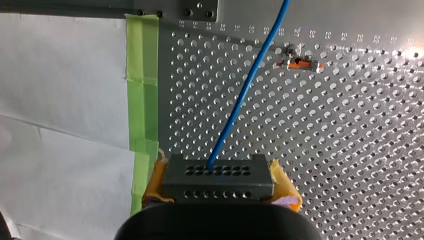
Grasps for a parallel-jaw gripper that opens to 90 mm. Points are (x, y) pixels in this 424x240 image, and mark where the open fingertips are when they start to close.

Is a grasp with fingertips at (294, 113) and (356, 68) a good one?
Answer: No

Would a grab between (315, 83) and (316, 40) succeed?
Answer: Yes

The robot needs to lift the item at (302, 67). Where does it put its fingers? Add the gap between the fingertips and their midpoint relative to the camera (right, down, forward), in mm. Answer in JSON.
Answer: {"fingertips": [[301, 78], [303, 46]], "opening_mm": 29, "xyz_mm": [84, -62, 283]}

